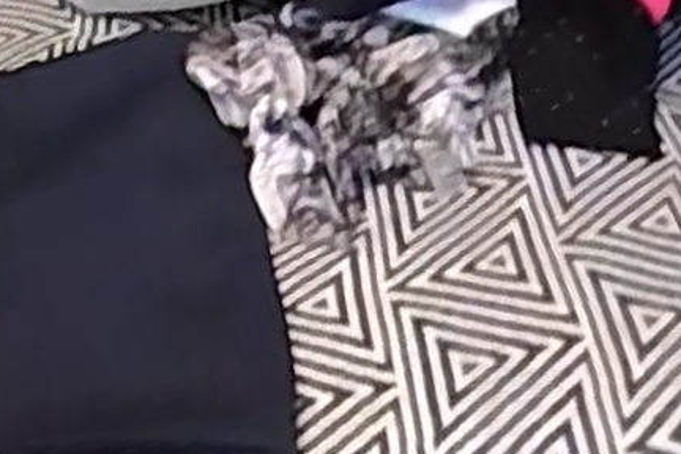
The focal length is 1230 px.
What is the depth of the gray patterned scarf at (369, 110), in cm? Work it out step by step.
Edges: (185, 73), (505, 73)
Physical span ≈ 22.5 cm
Apparent span = 505 - 185 = 320 px
Distance from the camera = focal length · physical span / apparent span = 1230 · 22.5 / 320 = 86.5 cm
